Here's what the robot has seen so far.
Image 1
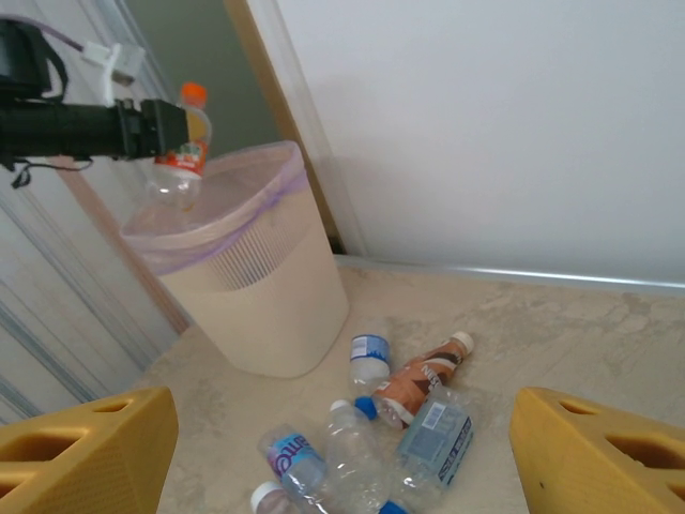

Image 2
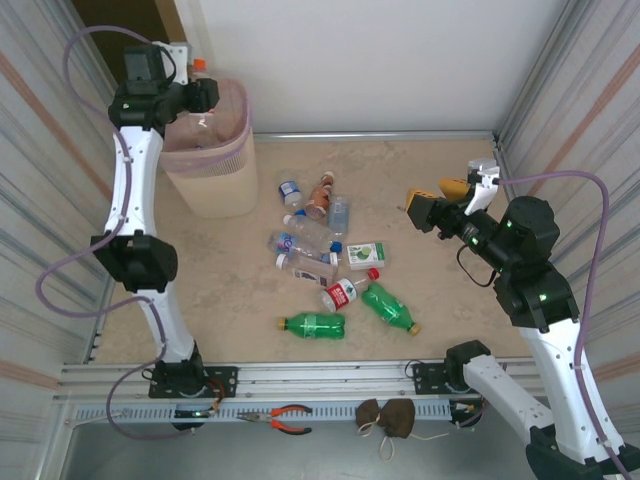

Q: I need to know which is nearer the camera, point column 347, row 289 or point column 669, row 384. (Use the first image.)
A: Point column 669, row 384.
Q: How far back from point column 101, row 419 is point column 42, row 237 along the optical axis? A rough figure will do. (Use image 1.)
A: ~66 cm.
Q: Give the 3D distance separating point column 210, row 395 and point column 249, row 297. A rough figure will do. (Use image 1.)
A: ~24 cm.
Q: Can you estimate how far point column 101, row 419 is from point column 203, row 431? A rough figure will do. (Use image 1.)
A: ~64 cm.
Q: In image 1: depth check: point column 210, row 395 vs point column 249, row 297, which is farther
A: Point column 210, row 395.
